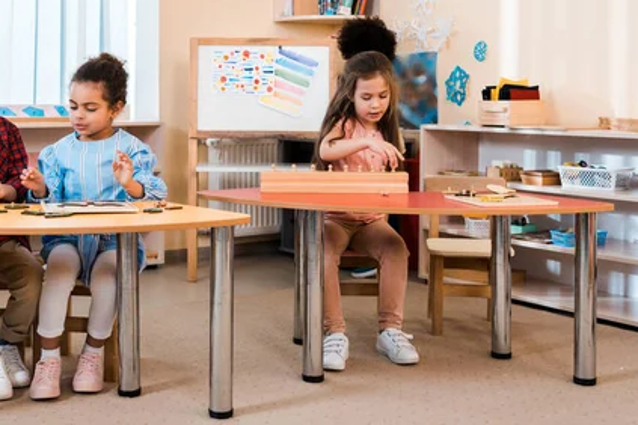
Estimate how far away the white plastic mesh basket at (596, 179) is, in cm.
384.8
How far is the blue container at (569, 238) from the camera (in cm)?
396.4
